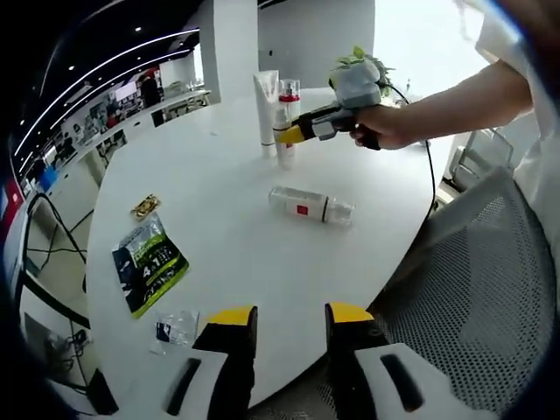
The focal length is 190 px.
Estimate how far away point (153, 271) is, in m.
0.196
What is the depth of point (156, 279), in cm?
18.9
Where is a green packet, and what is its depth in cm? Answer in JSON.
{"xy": [150, 264], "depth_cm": 20.3}
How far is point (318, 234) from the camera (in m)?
0.241
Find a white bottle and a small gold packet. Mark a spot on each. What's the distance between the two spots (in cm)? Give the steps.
White bottle: pixel (321, 207), depth ≈ 24.6 cm
Small gold packet: pixel (150, 203), depth ≈ 29.1 cm
Gap across the image ≈ 31.7 cm
Depth gap = 29.1 - 24.6 = 4.5 cm
Distance = sqrt(gap across the image^2 + depth gap^2) = sqrt(31.7^2 + 4.5^2) = 32.0 cm
